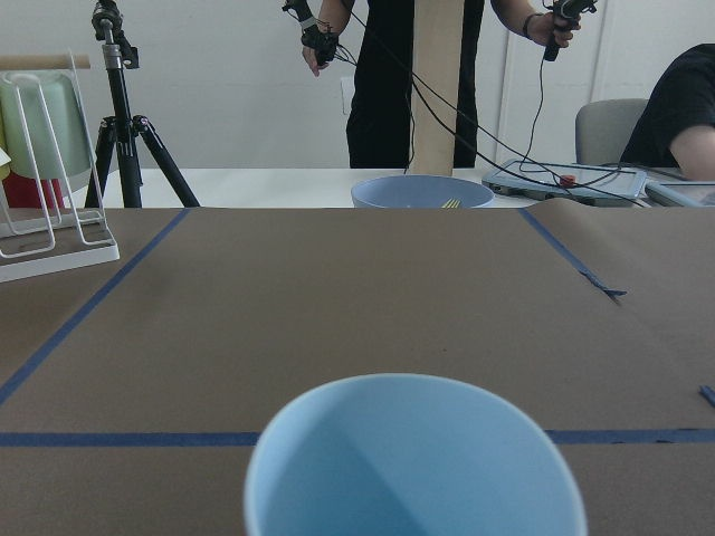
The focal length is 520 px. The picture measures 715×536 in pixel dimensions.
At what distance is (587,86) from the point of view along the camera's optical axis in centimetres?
235.1

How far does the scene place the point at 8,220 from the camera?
0.51 metres

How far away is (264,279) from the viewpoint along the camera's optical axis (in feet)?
1.44

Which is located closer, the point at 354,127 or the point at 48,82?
the point at 48,82

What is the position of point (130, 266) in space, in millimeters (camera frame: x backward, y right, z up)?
(-462, -203, 4)

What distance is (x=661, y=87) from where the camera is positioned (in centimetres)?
125.9

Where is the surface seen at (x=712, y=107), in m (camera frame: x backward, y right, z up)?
(-1.140, 0.781, 0.361)

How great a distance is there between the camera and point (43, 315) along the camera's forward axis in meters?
0.38

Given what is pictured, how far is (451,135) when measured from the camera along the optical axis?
1.15m

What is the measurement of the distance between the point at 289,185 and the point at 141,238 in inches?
24.00

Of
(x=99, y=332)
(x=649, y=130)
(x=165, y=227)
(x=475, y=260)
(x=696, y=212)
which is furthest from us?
(x=649, y=130)

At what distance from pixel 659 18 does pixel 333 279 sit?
2.50 m

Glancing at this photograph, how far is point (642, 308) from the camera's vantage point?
1.281 ft

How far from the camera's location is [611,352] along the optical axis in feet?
1.10

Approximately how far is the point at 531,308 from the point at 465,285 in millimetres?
58

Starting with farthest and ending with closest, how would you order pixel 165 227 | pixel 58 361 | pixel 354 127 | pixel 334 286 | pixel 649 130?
pixel 354 127 → pixel 649 130 → pixel 165 227 → pixel 334 286 → pixel 58 361

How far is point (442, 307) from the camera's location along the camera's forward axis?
39.2 cm

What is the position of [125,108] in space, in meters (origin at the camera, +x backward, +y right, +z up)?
(-0.730, -0.327, 0.228)

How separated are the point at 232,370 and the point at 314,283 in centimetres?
13.1

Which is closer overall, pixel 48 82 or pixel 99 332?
pixel 99 332

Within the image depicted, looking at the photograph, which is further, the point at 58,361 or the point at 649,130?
the point at 649,130

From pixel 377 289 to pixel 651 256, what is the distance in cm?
26.9

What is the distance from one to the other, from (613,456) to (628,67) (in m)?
2.54
